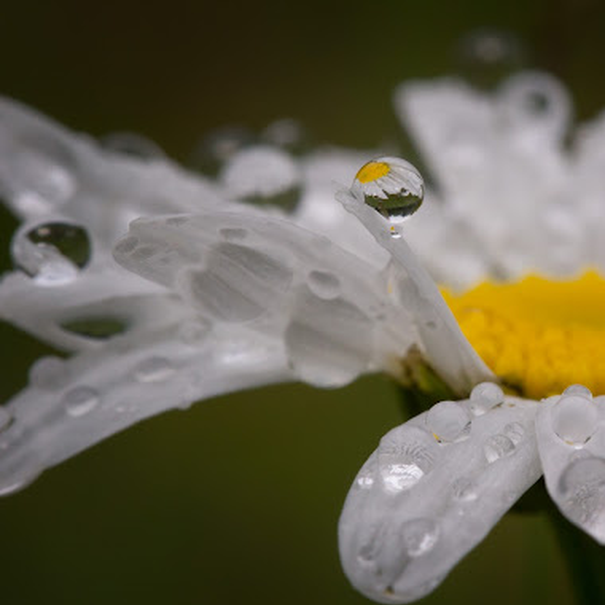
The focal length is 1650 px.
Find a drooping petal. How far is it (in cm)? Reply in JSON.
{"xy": [277, 290], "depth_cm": 5.5}
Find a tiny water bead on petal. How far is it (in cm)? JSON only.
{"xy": [390, 188], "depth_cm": 5.2}
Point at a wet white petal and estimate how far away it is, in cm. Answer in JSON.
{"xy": [433, 500], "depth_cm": 5.0}
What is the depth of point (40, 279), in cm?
5.8
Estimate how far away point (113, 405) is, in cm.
5.5
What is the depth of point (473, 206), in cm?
8.5
